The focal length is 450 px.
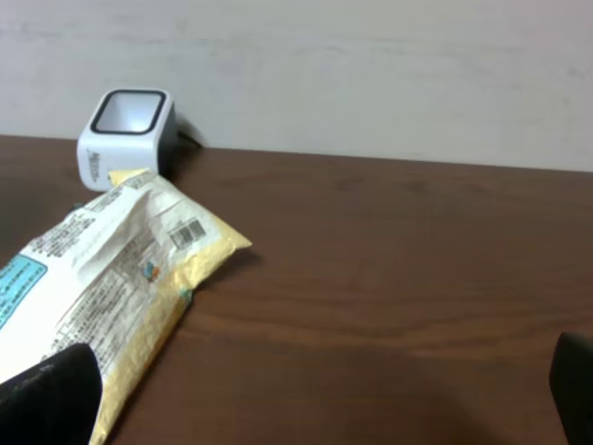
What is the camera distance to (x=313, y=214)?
0.474m

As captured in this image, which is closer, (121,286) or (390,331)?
(121,286)

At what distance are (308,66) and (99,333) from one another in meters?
0.408

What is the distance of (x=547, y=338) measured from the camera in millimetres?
323

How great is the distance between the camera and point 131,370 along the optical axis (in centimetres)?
28.0

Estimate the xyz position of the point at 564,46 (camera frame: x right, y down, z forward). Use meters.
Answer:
(0.315, -0.207, 0.503)

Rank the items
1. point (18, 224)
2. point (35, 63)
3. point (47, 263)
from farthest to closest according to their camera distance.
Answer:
point (35, 63) → point (18, 224) → point (47, 263)

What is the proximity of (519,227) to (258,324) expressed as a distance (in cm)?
29.7

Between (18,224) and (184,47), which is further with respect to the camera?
(184,47)

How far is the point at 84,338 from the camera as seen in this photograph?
0.260 metres

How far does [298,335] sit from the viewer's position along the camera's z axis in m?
0.328

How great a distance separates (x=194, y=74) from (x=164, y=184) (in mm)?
282

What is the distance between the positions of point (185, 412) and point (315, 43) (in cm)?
43.5

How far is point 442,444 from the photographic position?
255 mm

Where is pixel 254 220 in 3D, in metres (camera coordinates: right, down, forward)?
(-0.043, -0.002, 0.466)

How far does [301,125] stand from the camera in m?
0.596

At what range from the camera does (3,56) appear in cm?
59.8

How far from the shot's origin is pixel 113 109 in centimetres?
52.0

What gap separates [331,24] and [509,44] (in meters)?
0.212

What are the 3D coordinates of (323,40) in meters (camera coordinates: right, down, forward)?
(0.033, -0.220, 0.535)

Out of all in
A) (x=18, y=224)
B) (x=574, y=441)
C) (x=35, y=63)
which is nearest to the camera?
(x=574, y=441)

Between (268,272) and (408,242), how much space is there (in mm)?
141

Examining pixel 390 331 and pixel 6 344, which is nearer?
pixel 6 344
